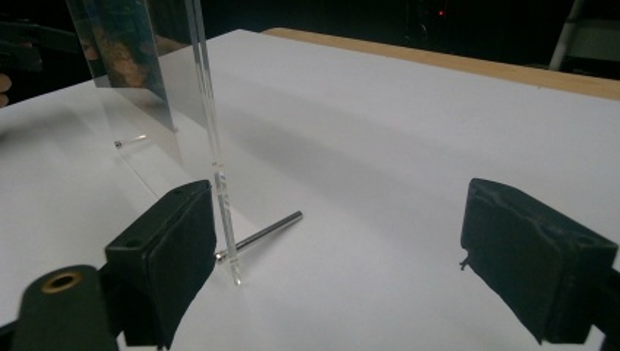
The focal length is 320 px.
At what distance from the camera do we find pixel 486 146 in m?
0.279

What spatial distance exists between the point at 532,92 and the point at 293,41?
0.394 m

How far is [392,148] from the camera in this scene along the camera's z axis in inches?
11.55

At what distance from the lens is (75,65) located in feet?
2.509

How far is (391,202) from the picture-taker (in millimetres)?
239

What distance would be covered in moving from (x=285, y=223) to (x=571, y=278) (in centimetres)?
18.3

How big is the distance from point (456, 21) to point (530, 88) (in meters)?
1.660

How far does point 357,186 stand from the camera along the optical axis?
257 mm

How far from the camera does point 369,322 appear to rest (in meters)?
0.172

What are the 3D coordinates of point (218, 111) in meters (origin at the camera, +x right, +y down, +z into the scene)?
(-0.111, -0.078, 0.390)

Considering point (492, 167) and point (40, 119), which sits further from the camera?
point (40, 119)

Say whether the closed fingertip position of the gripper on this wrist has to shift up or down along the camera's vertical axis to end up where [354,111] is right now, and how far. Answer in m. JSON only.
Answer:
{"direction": "up", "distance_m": 0.077}

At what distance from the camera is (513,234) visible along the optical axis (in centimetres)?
7.7

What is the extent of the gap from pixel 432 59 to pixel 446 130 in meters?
0.243

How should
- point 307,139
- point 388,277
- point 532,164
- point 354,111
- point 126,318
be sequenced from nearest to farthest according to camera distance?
point 126,318, point 388,277, point 532,164, point 307,139, point 354,111

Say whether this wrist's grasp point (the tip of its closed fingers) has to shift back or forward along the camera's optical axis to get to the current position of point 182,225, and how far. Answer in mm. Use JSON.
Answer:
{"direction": "back", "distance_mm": 36}

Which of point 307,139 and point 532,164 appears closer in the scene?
point 532,164

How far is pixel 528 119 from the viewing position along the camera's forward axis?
0.305m

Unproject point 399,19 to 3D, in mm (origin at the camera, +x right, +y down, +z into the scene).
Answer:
(435, -747, 1519)

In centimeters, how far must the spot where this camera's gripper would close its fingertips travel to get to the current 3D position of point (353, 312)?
9.7

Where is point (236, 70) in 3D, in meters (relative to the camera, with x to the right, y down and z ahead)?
(-0.114, -0.163, 0.495)

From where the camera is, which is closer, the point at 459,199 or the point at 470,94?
the point at 459,199

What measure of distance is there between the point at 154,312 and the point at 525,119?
35.1 centimetres

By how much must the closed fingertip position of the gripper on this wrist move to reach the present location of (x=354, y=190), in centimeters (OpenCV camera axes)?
(2.7, 0.6, 14.1)

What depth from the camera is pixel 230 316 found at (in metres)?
0.183

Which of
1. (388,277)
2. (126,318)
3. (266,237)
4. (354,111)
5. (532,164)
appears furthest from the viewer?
(354,111)

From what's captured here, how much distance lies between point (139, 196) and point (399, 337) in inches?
9.31
